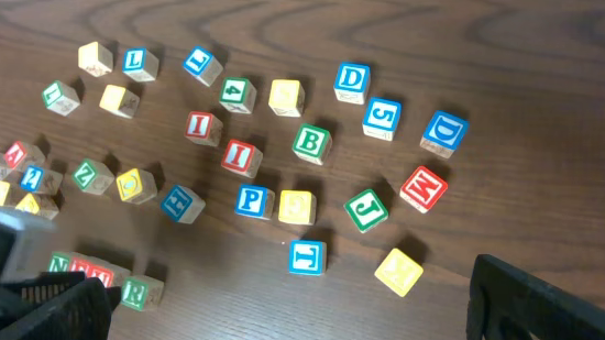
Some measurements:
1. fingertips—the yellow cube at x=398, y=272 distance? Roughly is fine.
242 millimetres
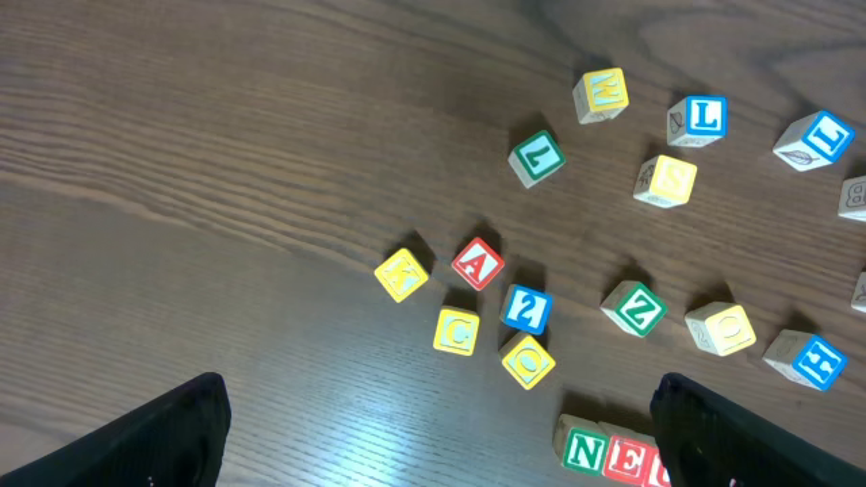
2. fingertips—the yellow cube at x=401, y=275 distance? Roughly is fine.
233 millimetres
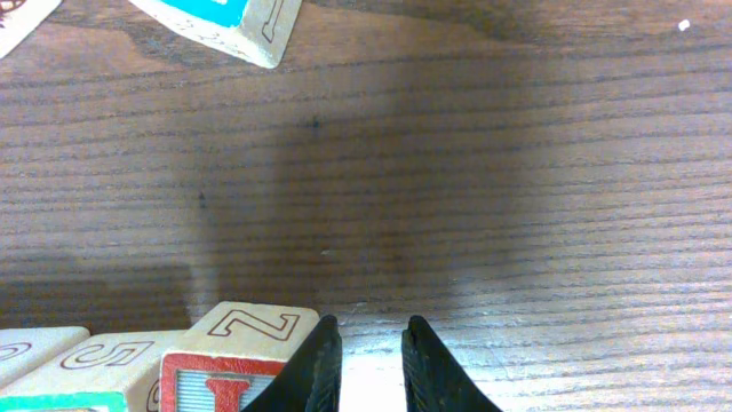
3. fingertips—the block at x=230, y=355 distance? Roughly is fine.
33 millimetres
